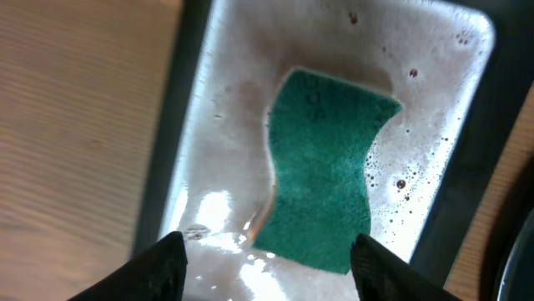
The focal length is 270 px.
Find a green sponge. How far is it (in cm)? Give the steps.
Position in the image: (326, 196)
Edges: (297, 261), (342, 82)
Apparent size = √((342 − 297)² + (261 − 82)²) = 185 px
Physical size ≈ 11.7 cm
Depth = focal length × physical size / apparent size = 270 × 11.7 / 185 = 17.1 cm
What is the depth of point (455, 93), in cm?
17.4
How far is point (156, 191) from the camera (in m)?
0.19
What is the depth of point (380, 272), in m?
0.07
